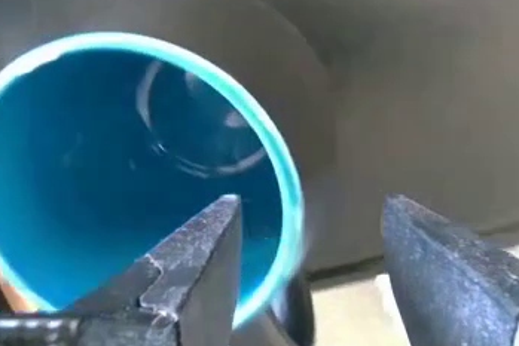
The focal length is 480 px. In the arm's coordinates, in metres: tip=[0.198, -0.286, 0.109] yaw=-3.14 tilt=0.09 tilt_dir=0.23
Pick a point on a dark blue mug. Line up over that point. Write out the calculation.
Dark blue mug: pixel (156, 116)
Where the gripper would land: (314, 83)
Gap right in the image ~ -0.073 m
Gap up in the image ~ -0.017 m
Image right, in the arm's axes = (cos(yaw), sin(yaw)) = (cos(-3.14), sin(-3.14)) = (-1.000, -0.002)
Image up, in the arm's axes = (-sin(yaw), cos(yaw)) = (0.002, -1.000)
Move = gap right * image right + gap up * image up = -0.073 * (-1.000, -0.002) + (-0.017) * (0.002, -1.000) = (0.073, 0.017) m
New position = tip + move = (0.198, -0.286) + (0.073, 0.017) = (0.271, -0.269) m
Distance to move = sqrt(0.073**2 + 0.017**2) = 0.075 m
Lined up to begin with (within 0.02 m)? 0.075 >= 0.02, so no
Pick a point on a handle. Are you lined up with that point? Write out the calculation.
Handle: pixel (272, 342)
Where the gripper would land: (314, 83)
Gap right in the image ~ -0.011 m
Gap up in the image ~ -0.064 m
Image right, in the arm's axes = (cos(yaw), sin(yaw)) = (cos(-3.14), sin(-3.14)) = (-1.000, -0.002)
Image up, in the arm's axes = (-sin(yaw), cos(yaw)) = (0.002, -1.000)
Move = gap right * image right + gap up * image up = -0.011 * (-1.000, -0.002) + (-0.064) * (0.002, -1.000) = (0.011, 0.064) m
New position = tip + move = (0.198, -0.286) + (0.011, 0.064) = (0.209, -0.222) m
Distance to move = sqrt(0.011**2 + 0.064**2) = 0.065 m
Lined up (within 0.02 m)? 0.065 >= 0.02, so no
